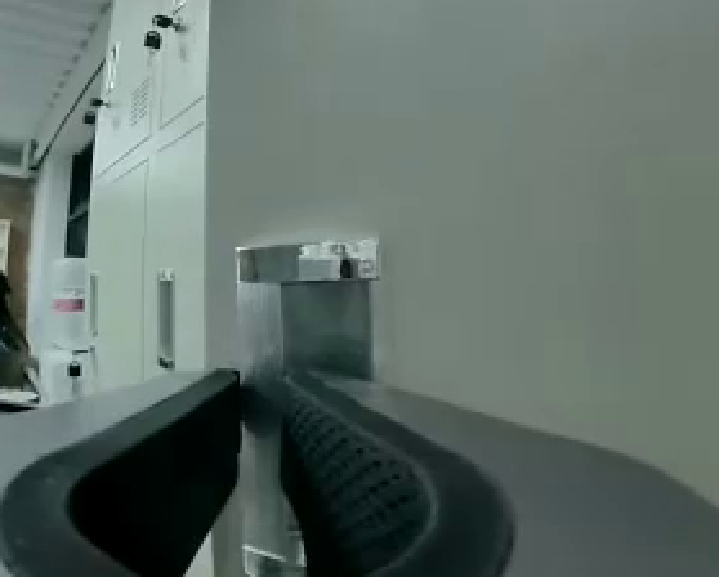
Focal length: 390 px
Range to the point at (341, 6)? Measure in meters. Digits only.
0.108
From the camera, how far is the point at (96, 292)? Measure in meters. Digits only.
0.568
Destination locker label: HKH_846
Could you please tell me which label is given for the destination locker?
HKH_846
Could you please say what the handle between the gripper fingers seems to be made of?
It seems to be made of shiny metal.
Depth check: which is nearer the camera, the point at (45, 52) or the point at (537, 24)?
point at (537, 24)
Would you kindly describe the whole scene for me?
In the foreground, two dark gripper fingers reach toward a shiny vertical handle on a plain, greyish surface. To the left stand pale lockers with handles and keys in their locks. Farther back on the left there is a white cylindrical item with a reddish band, near a brownish wall.
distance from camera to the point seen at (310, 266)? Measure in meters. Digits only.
0.117
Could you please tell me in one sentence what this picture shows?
A dark two-fingered gripper is closed around or positioned at a shiny metallic handle on a plain grey-green surface, with pale lockers in the background.
